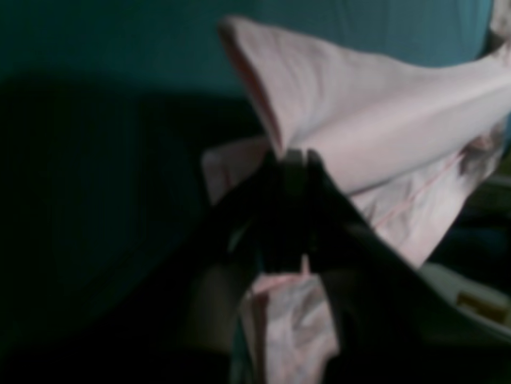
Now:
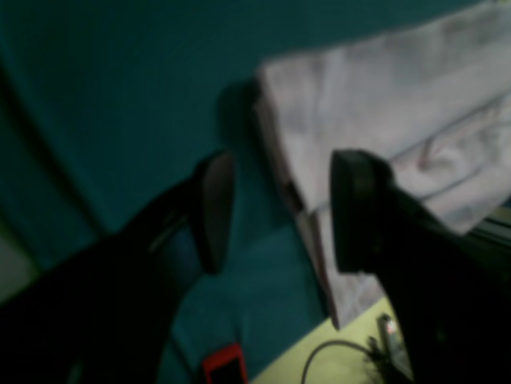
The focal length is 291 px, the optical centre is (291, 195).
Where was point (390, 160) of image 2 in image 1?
hidden
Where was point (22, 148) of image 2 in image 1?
out of view
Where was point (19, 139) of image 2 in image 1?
out of view
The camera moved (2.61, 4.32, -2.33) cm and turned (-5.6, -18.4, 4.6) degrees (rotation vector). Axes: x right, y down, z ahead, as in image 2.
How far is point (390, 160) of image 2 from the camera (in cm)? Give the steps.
Same point in image 1: hidden, so can't triangulate
Estimated depth ~ 24.1 cm
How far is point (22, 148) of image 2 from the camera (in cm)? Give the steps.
Same point in image 1: out of view, so can't triangulate
Estimated depth ~ 12.7 cm
